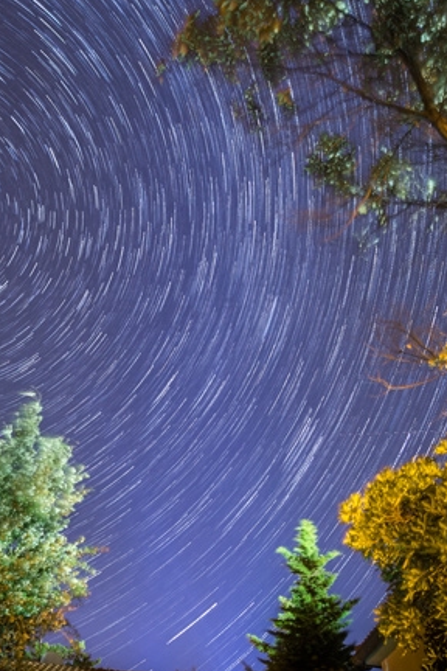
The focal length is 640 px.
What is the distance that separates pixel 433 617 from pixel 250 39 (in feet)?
24.5

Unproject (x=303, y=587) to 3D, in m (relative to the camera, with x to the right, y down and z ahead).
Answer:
(3.68, 11.55, 28.57)

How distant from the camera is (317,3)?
841cm

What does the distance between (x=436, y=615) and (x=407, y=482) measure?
1.34m

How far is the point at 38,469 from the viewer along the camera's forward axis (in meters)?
15.3

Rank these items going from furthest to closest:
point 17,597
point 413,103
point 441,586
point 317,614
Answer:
point 317,614 → point 17,597 → point 413,103 → point 441,586

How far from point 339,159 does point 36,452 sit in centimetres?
1040

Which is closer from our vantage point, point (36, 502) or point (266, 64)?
point (266, 64)

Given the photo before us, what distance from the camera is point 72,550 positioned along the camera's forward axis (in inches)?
599

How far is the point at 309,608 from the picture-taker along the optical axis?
27139 mm

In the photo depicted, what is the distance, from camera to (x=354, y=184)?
942 cm

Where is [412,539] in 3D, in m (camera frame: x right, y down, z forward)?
(1.72, 1.86, 5.69)

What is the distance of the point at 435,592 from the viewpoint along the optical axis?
220 inches

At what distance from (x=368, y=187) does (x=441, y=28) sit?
2.12 metres

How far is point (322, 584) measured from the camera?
2851 centimetres

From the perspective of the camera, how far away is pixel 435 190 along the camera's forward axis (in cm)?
877

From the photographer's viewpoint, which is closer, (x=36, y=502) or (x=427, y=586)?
(x=427, y=586)

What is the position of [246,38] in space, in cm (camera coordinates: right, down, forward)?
(32, -404, 881)

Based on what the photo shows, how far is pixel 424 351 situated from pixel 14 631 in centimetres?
1069

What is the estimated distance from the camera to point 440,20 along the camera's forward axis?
8.24 metres

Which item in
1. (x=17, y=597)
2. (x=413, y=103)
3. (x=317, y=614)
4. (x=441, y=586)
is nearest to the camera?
(x=441, y=586)

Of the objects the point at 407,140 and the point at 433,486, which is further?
the point at 407,140

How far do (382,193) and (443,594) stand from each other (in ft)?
18.4
